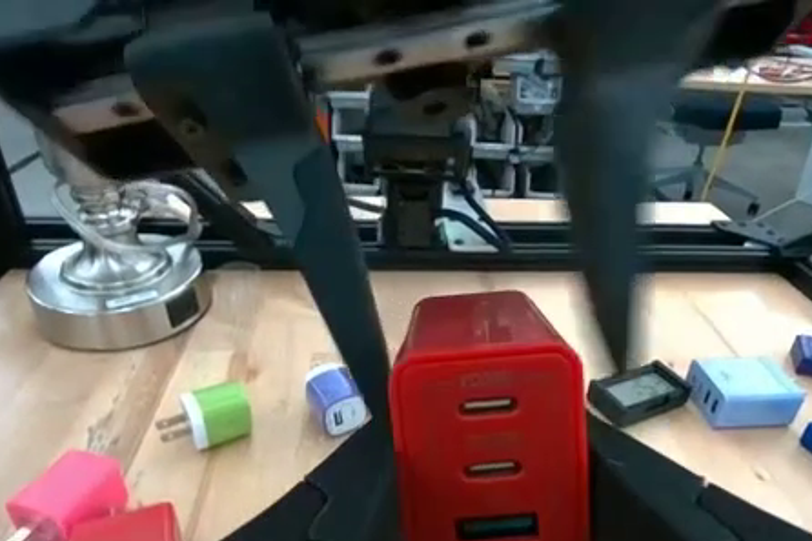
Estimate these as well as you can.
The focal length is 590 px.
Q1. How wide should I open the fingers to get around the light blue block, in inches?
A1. I'd estimate 1.8 inches.

